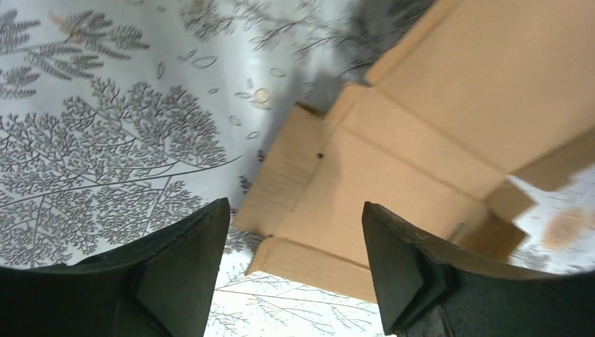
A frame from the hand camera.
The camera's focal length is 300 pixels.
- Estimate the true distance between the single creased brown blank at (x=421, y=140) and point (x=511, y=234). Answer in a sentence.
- Measured point to point, the single creased brown blank at (x=421, y=140) and point (x=511, y=234) are 4.0 inches apart.
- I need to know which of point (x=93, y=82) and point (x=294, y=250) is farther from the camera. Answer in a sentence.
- Depth comparison of point (x=93, y=82) and point (x=294, y=250): the farther is point (x=294, y=250).
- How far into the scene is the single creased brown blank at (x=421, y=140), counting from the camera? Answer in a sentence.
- The distance between the camera and the single creased brown blank at (x=421, y=140) comes out to 7.0 inches.
